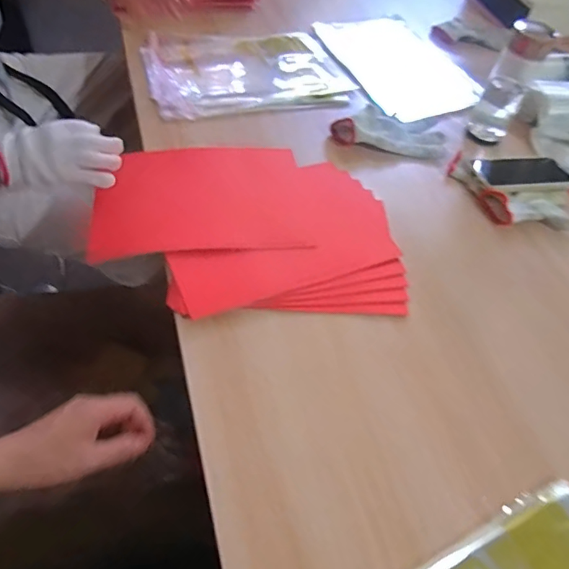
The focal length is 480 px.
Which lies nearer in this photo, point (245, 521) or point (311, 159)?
point (245, 521)

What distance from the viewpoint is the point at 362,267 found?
62.7cm

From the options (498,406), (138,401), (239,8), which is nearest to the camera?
(138,401)

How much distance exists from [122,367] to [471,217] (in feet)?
2.797

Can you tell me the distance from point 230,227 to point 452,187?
0.369 m

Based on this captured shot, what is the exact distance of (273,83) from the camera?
886mm

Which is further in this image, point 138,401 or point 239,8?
point 239,8

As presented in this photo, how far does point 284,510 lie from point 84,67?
38.12 inches

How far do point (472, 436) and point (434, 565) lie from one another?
0.477ft

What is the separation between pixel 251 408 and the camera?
510mm

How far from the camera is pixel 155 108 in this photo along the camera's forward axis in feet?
2.589

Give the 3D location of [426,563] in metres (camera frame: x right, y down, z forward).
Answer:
(0.128, 0.251, 0.432)

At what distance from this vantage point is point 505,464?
50.2cm

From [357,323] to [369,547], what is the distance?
0.797ft

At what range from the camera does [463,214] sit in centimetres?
72.0

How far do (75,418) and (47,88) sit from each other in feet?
2.505

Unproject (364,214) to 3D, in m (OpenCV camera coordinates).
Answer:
(0.116, -0.102, 0.694)

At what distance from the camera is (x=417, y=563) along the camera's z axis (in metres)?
0.432

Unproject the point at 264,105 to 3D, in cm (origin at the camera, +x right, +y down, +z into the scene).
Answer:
(-3.3, -30.6, 82.0)

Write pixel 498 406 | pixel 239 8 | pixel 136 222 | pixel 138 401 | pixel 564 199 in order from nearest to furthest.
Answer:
pixel 138 401, pixel 498 406, pixel 136 222, pixel 564 199, pixel 239 8

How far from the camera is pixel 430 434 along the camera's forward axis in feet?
1.692

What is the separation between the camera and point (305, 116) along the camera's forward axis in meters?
0.821

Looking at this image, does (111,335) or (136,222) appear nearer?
(136,222)
